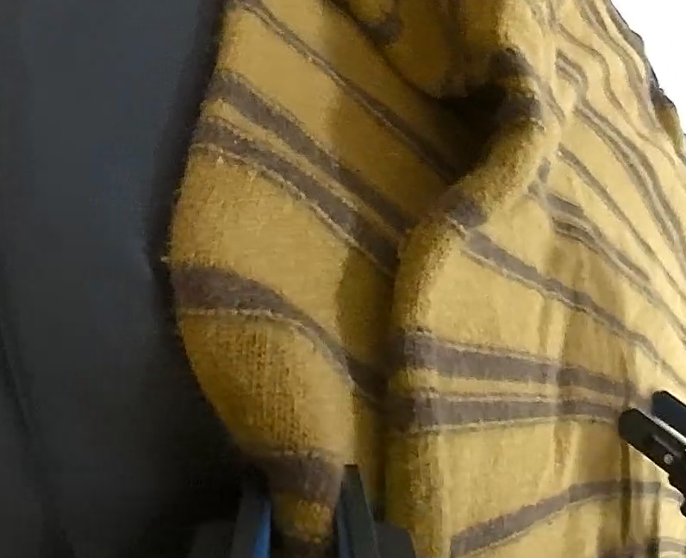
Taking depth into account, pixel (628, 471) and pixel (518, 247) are 150 mm apart.
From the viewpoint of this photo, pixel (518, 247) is 194 mm away.
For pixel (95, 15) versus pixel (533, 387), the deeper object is pixel (533, 387).
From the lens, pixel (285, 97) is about 152 mm away.
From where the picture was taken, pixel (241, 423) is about 115 mm away.
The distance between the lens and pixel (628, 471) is 241 mm.
